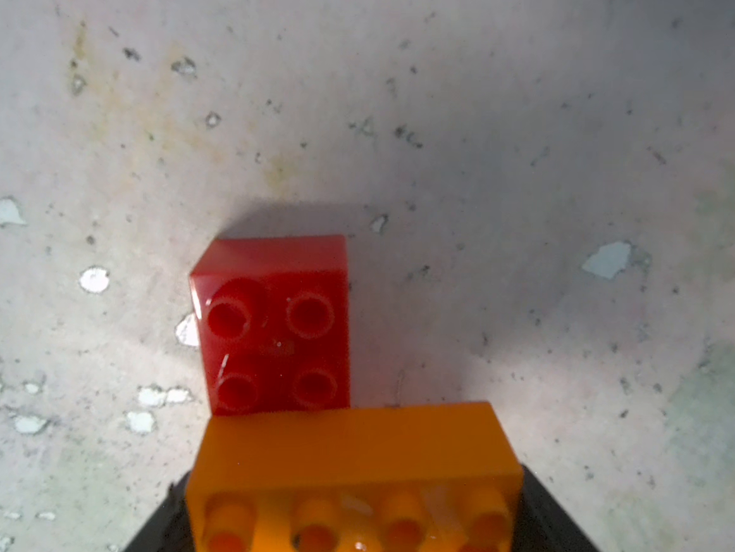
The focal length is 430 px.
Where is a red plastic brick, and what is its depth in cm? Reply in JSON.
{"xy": [270, 286], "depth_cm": 8.3}
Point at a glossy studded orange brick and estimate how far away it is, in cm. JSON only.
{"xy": [341, 505], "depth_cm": 7.8}
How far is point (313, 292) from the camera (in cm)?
8.1
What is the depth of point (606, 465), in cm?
13.1
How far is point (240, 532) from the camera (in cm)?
7.4
